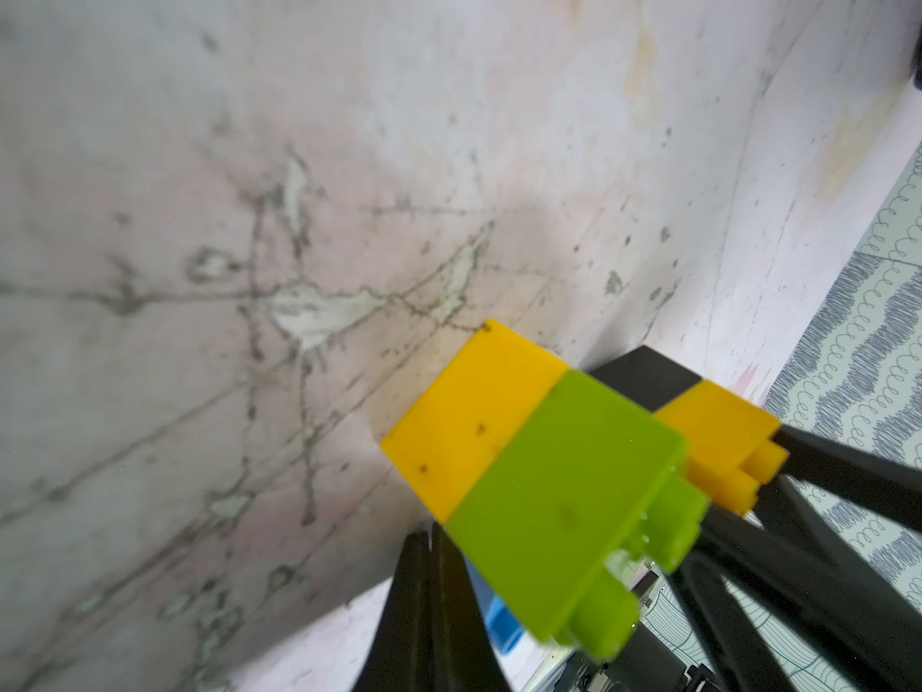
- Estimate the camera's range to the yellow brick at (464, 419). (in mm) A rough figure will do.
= 67
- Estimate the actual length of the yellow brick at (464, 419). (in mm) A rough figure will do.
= 31
